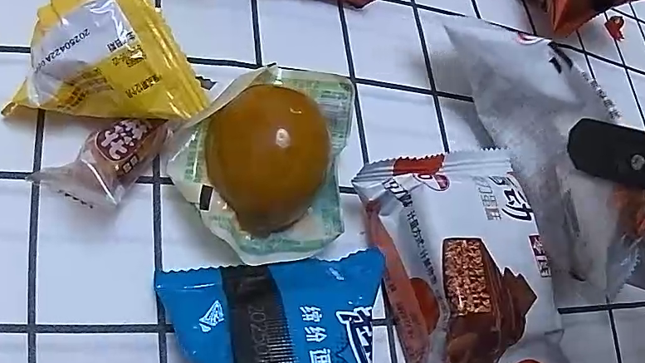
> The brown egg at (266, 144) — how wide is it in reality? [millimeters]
Just about 39 mm.
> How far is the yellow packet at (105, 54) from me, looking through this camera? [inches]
Maybe 6.3 in.
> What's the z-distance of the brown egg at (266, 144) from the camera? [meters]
0.178 m or so.
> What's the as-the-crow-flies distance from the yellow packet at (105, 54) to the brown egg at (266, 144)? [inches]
I get 2.1 in.
